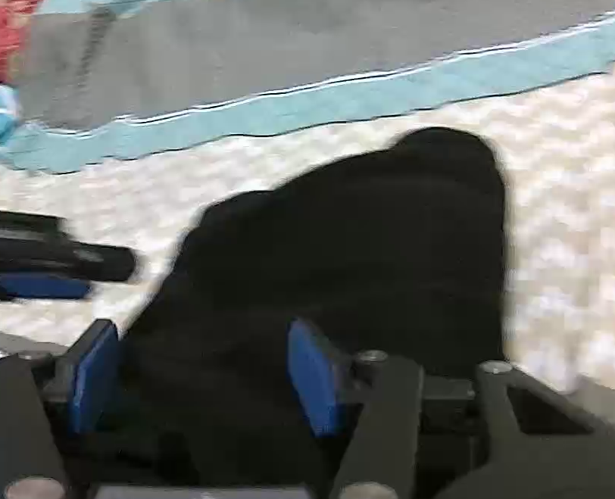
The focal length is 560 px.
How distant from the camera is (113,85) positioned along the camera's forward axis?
0.82 m

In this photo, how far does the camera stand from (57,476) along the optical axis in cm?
5.8

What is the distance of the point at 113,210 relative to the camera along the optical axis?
0.58 m

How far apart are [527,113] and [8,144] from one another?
2.608ft

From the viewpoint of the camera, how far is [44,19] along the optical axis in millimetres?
887

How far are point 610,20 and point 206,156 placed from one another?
0.44m

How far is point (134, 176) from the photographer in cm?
62.8

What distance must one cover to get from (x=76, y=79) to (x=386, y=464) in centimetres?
93.0

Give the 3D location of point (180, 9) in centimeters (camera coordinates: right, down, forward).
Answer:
(-18.7, -36.9, 80.5)

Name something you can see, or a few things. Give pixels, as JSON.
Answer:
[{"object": "pants", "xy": [365, 257]}]

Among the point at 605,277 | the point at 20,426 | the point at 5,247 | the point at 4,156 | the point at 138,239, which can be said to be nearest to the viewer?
the point at 20,426

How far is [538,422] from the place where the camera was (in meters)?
0.08

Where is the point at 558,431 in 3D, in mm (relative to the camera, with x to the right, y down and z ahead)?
(40, 28, 80)

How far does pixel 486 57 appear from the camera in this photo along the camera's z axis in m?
0.52

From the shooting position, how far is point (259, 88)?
2.204ft

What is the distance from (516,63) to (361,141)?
16.7 cm

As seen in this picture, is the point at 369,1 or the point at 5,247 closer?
the point at 5,247
